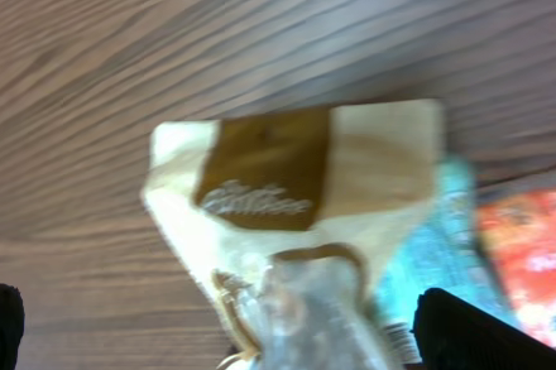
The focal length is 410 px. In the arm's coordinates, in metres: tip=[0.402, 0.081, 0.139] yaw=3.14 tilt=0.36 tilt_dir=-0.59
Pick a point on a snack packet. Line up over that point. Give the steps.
Snack packet: at (549, 221)
Going straight down, the gripper lands at: (287, 186)
Error right in the image ≈ 0.110 m
Error up in the image ≈ -0.011 m
Image right, in the arm's axes = (cos(yaw), sin(yaw)) = (cos(3.14), sin(3.14)) = (-1.000, 0.002)
Image up, in the arm's axes = (-sin(yaw), cos(yaw)) = (-0.002, -1.000)
Move = error right × image right + error up × image up = 0.110 × (-1.000, 0.002) + (-0.011) × (-0.002, -1.000) = (-0.110, 0.011) m
Target = tip + move = (0.402, 0.081) + (-0.110, 0.011) = (0.292, 0.092) m
Length of the move = √((-0.110)² + 0.011²) = 0.111 m
Already lined up (within 0.02 m)? 0.111 ≥ 0.02, so no
